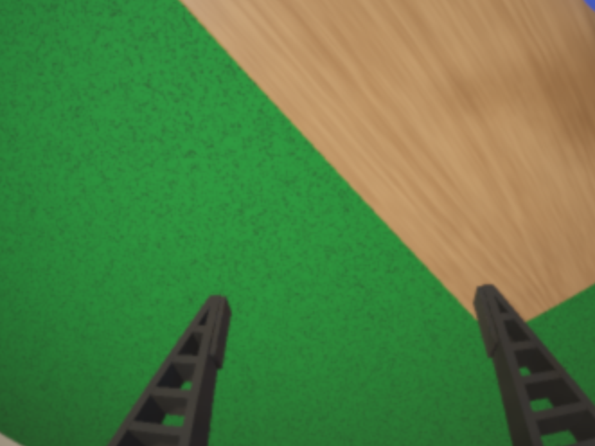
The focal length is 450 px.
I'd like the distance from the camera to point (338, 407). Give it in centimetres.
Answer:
Close to 214.0 centimetres.
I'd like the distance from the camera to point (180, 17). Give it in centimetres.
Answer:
Close to 99.8 centimetres.
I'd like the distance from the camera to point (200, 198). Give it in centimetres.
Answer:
Close to 134.6 centimetres.
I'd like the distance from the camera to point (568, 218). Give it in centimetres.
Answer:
Close to 28.1 centimetres.
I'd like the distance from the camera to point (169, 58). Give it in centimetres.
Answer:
Close to 106.9 centimetres.
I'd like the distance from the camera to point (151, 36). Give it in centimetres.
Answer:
Close to 103.3 centimetres.
